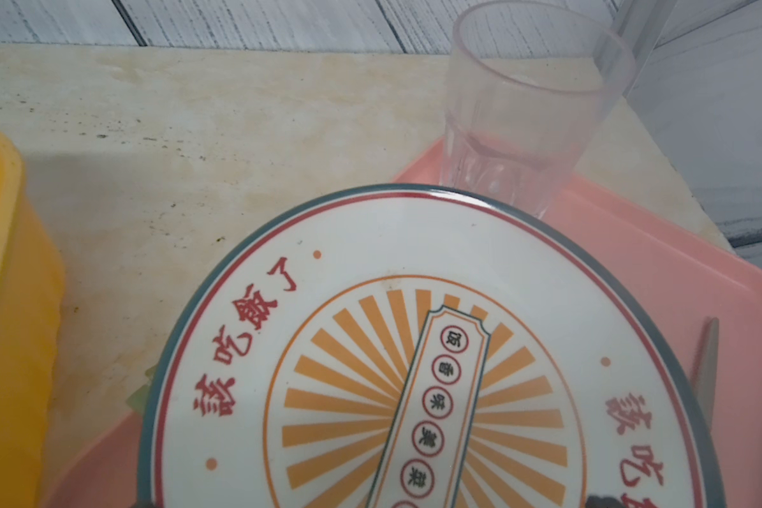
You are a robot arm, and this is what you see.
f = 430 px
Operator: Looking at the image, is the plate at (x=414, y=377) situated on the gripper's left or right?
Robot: The plate at (x=414, y=377)? right.
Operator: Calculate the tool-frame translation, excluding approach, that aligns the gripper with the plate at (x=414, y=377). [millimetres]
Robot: It's 14 millimetres right and 31 millimetres down in the gripper's frame.
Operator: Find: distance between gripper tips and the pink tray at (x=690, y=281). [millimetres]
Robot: 229 millimetres away.
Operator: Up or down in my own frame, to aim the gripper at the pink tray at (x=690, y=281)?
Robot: You'd move down.
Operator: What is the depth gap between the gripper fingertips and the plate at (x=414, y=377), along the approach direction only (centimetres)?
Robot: I'd say 7.6 centimetres.
